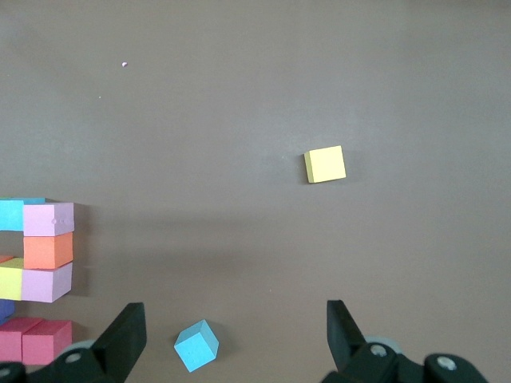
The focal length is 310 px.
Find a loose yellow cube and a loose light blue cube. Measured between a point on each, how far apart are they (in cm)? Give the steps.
Loose yellow cube: pixel (325, 164), depth ≈ 55.5 cm
Loose light blue cube: pixel (197, 345), depth ≈ 58.7 cm
Offset in the image plane ≈ 41.7 cm
Depth offset = 58.7 − 55.5 = 3.2 cm
Distance = √(offset in the image plane² + depth offset²) = √(41.7² + 3.2²) = 41.8 cm
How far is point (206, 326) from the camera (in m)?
0.630
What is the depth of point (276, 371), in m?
0.647
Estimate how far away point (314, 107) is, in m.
0.614
